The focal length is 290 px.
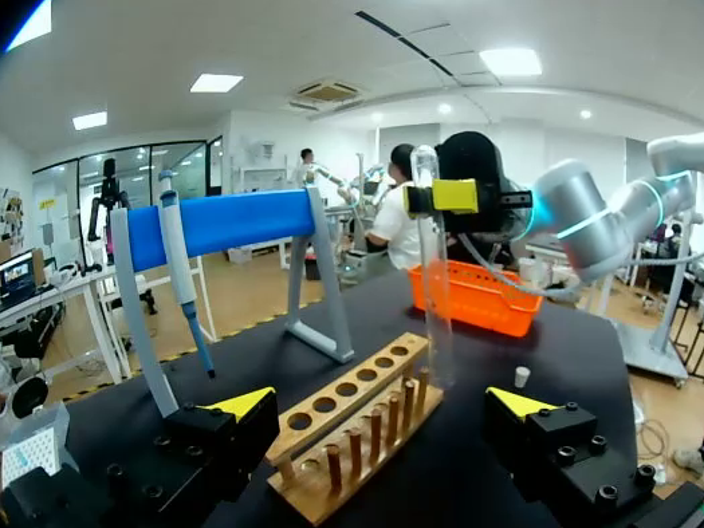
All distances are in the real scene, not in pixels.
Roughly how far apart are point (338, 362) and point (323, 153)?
565.9 centimetres

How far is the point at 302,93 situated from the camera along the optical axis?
3730mm

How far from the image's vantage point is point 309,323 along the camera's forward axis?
57.5 centimetres

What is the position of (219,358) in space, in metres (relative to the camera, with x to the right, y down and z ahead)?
(-0.236, 0.159, 0.441)

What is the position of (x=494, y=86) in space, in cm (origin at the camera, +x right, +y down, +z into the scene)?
(178.7, -242.1, 289.3)

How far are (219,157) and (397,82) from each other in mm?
3629

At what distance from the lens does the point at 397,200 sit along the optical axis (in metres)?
1.539

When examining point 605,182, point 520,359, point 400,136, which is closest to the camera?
point 520,359

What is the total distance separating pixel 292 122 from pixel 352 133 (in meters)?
1.532

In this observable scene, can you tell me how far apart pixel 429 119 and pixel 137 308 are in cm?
582.9

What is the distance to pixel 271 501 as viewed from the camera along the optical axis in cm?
19.6

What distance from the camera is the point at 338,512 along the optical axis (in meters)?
0.188

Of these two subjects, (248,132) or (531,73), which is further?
(248,132)

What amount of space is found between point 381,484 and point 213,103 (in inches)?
195.37

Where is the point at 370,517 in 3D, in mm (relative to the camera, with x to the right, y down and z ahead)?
(10, 229, 181)

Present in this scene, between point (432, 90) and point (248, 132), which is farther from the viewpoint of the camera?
point (248, 132)

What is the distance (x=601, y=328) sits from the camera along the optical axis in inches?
18.61

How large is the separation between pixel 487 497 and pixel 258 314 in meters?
2.422

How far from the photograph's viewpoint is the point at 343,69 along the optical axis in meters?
2.977

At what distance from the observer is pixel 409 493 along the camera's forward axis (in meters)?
0.205

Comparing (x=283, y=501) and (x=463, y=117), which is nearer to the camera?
(x=283, y=501)

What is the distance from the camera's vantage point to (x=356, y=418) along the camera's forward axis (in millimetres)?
299

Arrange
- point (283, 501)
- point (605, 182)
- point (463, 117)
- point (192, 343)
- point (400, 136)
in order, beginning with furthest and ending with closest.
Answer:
point (400, 136), point (463, 117), point (605, 182), point (192, 343), point (283, 501)
